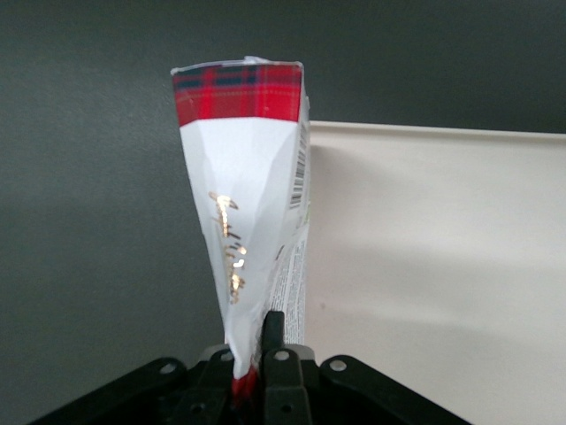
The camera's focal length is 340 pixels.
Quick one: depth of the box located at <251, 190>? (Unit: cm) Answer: 10.5
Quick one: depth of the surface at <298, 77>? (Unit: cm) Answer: 10.4
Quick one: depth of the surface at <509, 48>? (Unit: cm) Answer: 24.1
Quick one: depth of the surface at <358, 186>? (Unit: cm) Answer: 24.8
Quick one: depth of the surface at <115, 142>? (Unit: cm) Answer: 25.0
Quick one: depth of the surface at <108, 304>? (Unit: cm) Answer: 25.7
